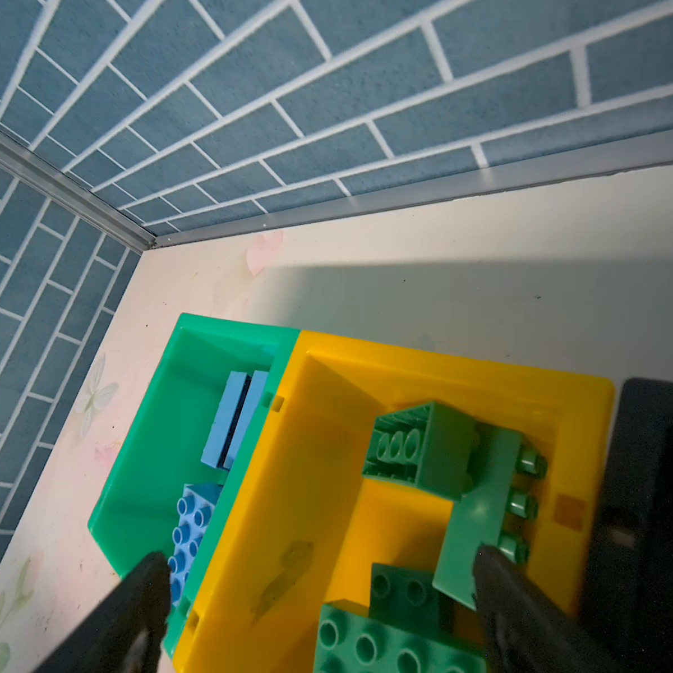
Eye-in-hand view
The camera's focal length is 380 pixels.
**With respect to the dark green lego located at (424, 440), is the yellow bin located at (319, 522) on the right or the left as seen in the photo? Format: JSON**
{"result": "left"}

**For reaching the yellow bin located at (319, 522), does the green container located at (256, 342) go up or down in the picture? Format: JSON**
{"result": "down"}

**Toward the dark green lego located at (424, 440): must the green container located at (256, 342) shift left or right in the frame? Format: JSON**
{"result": "right"}

